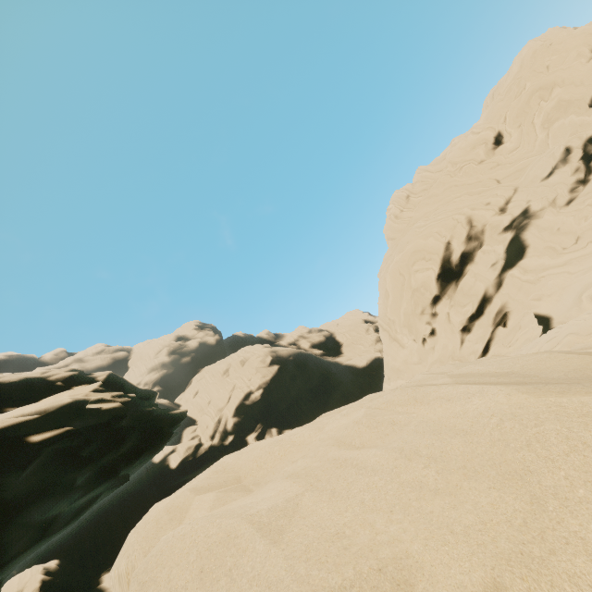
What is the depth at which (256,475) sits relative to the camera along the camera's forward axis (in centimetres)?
270

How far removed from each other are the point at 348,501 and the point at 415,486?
35 centimetres

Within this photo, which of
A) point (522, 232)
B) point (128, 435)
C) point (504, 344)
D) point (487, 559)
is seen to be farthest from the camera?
point (522, 232)

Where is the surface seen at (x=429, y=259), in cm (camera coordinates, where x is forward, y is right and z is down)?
(3216, 1452, -397)

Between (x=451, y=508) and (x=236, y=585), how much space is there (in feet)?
3.21

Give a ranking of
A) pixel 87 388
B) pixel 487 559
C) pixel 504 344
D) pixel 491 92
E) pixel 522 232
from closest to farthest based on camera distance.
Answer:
pixel 487 559
pixel 87 388
pixel 504 344
pixel 522 232
pixel 491 92

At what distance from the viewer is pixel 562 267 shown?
26562 mm

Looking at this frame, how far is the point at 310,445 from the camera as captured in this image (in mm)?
2650

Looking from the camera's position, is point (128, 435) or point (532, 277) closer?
point (128, 435)

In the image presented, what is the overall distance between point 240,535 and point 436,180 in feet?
173

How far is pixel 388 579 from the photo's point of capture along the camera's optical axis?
1.07m

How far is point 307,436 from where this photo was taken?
2.91 meters

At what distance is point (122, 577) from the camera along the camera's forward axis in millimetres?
1916

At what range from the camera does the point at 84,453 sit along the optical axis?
32.1ft

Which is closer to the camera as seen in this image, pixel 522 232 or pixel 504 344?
pixel 504 344

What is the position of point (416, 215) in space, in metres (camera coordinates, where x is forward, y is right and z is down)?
(43.19, 17.61, -11.81)

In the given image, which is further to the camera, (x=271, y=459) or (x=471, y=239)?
(x=471, y=239)

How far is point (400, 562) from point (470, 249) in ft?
118

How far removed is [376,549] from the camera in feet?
3.90

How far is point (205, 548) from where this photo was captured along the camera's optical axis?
1.51 meters

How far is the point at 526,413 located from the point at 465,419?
30 cm

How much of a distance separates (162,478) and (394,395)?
57688 mm

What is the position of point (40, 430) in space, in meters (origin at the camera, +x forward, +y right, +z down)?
(9.23, -7.97, 4.20)
